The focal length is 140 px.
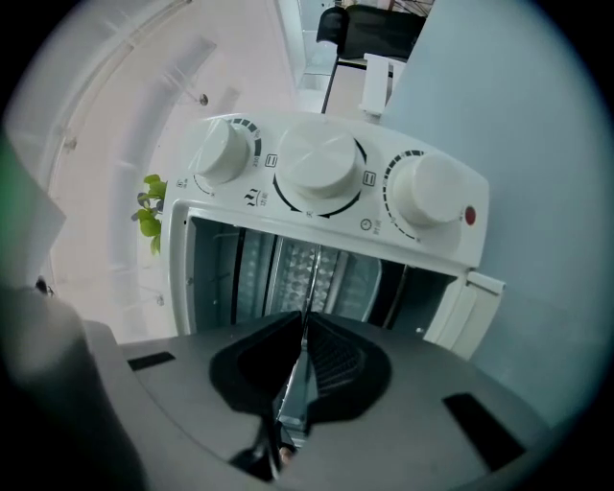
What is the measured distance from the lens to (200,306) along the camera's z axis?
12.0 centimetres

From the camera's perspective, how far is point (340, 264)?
31.7cm

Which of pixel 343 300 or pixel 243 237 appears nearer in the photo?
pixel 243 237

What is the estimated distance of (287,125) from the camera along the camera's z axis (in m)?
0.071

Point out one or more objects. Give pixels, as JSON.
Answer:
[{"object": "thin silver metal baking tray", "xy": [294, 402]}]

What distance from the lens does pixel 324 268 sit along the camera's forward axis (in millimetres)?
332

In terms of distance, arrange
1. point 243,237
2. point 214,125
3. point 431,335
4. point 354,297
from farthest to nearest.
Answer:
point 354,297 > point 243,237 > point 431,335 > point 214,125

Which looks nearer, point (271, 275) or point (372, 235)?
point (372, 235)

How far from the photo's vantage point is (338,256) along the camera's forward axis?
0.318m

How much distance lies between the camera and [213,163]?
6.2 centimetres

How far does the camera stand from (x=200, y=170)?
6.4 cm

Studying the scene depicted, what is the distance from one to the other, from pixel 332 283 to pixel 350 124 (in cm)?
30.8

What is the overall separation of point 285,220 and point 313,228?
1.6 centimetres

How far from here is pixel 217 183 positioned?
0.077 metres

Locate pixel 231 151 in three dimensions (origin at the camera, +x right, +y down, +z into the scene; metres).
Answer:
(-0.040, -0.049, 0.064)

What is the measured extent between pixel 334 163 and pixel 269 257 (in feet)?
0.859

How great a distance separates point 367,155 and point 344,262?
263 mm

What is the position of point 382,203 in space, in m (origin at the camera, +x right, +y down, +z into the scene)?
(0.040, -0.021, 0.071)
